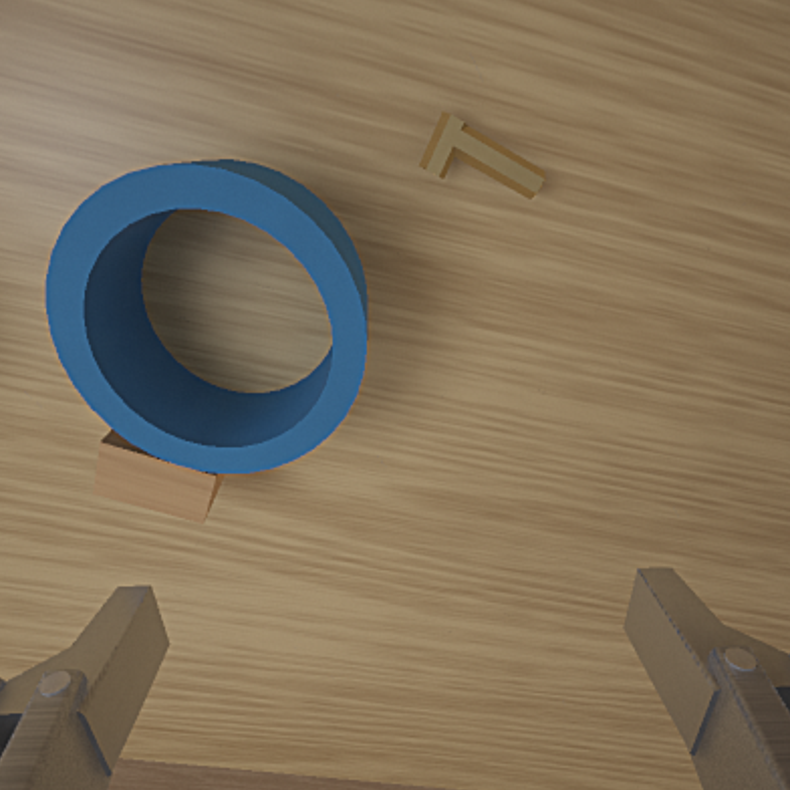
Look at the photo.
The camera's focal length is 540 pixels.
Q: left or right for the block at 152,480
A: left
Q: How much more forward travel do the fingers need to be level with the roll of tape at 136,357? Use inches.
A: 4.1 in
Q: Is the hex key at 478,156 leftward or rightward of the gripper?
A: right
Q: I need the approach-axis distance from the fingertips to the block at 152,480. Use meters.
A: 0.093 m
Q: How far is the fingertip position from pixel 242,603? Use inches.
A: 7.7 in
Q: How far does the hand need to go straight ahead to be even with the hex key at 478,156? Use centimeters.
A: 11.8 cm
